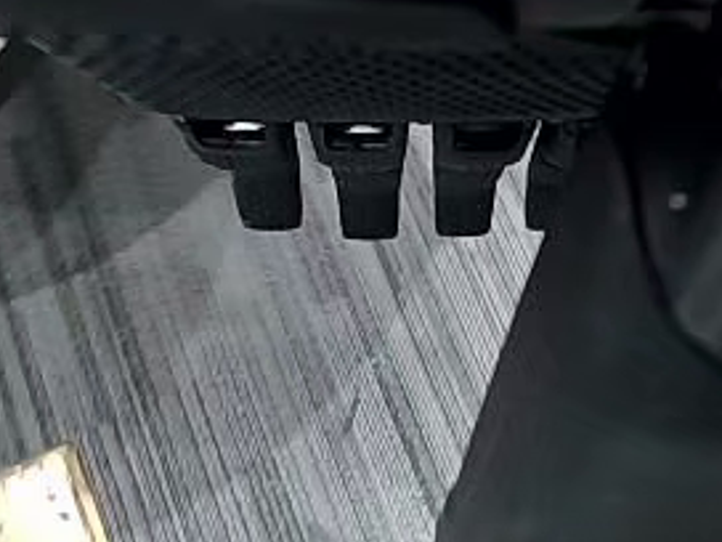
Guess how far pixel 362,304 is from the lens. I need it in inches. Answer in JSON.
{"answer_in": 26.3}

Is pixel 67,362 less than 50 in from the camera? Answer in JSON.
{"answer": true}

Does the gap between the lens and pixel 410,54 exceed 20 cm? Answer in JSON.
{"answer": false}

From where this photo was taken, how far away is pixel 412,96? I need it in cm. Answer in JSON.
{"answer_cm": 8.0}

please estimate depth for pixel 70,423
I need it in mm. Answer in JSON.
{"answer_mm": 700}

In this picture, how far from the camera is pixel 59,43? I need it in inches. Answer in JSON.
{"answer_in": 2.9}

